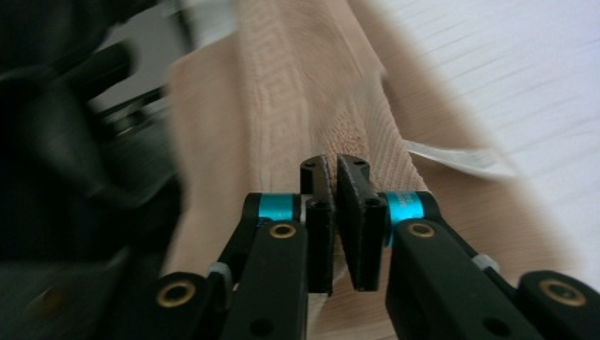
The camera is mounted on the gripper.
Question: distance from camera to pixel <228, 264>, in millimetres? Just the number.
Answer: 70

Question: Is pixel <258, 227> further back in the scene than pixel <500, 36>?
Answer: no

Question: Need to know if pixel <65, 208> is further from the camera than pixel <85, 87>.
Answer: no

